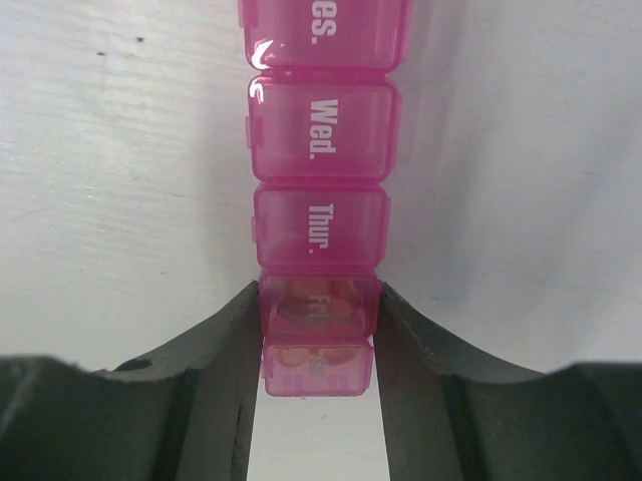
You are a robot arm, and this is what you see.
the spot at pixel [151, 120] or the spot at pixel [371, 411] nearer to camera The spot at pixel [151, 120] is closer.
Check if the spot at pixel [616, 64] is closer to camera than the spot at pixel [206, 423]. no
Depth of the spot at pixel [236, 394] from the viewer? It's 97 millimetres away.
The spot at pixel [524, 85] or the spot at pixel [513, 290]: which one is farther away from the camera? The spot at pixel [513, 290], it's more distant.
